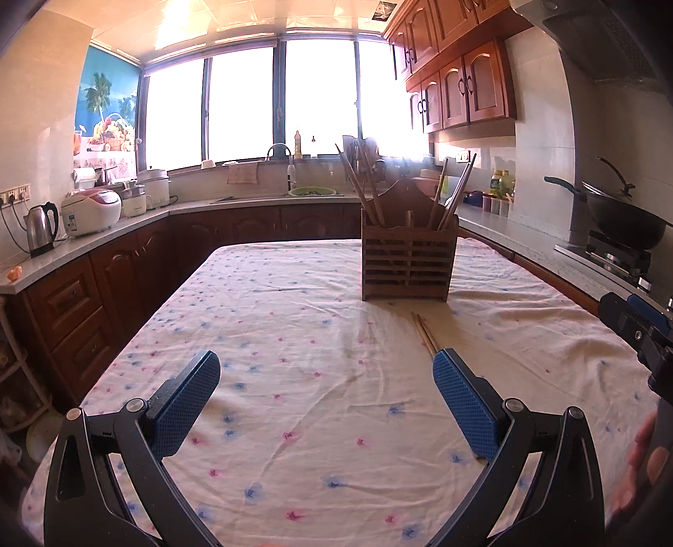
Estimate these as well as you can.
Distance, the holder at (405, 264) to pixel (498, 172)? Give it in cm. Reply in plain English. About 125.8 cm, straight-line.
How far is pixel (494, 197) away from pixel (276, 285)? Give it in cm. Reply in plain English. Looks like 114.0 cm.
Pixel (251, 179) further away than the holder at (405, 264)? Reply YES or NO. YES
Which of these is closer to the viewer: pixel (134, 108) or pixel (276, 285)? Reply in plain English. Pixel (276, 285) is the nearer one.
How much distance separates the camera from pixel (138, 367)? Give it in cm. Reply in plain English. 23.4 cm, roughly.
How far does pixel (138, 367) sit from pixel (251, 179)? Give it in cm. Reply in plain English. Close to 180.8 cm.
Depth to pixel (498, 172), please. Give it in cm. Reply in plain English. The camera is 111.5 cm from pixel (498, 172).
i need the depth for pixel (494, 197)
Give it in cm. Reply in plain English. I'd say 101.4 cm.
